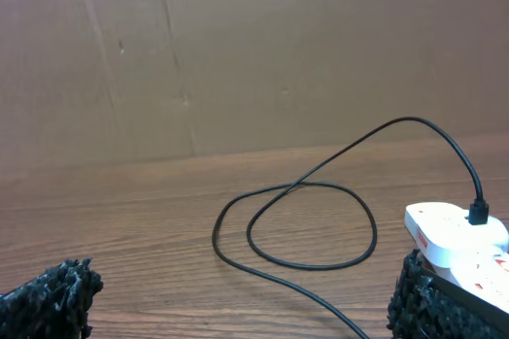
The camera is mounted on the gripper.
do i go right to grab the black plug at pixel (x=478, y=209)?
yes
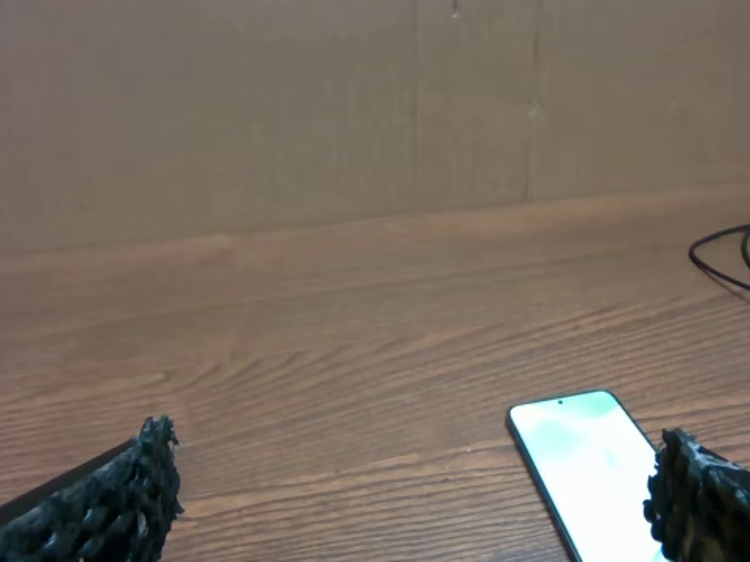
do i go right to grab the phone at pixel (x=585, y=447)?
yes
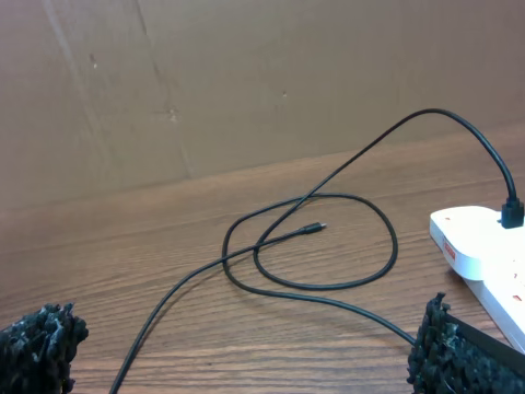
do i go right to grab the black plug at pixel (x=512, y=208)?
yes
